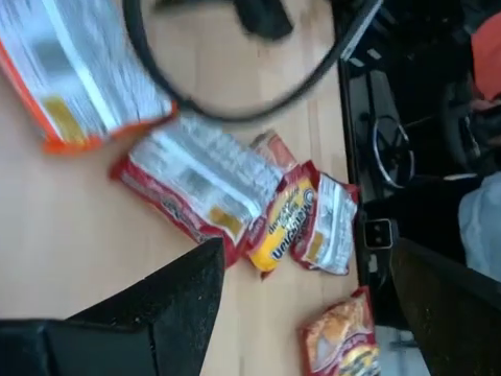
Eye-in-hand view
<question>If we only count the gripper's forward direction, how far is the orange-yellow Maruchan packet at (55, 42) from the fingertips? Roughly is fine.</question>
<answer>About 17 centimeters.</answer>
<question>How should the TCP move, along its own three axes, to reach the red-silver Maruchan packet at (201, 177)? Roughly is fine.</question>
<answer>8 centimeters to the left, 4 centimeters down and 19 centimeters forward.</answer>
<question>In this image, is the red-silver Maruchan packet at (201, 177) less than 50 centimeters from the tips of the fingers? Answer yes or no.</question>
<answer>Yes</answer>
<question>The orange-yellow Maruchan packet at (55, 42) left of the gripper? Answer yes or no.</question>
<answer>Yes</answer>
